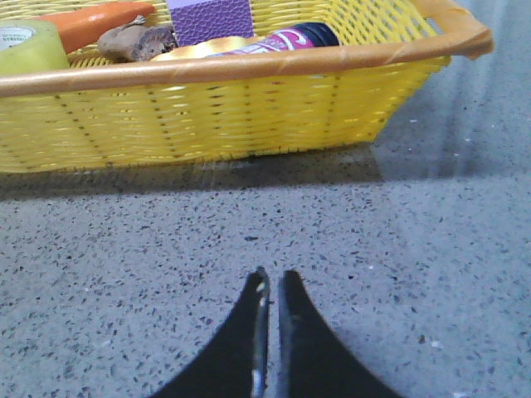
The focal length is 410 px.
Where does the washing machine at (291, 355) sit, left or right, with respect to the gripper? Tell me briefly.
I don't see a washing machine.
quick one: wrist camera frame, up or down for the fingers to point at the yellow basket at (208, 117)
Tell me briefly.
The gripper should go up.
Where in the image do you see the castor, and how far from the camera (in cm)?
I can't answer that: there isn't a castor in the photo.
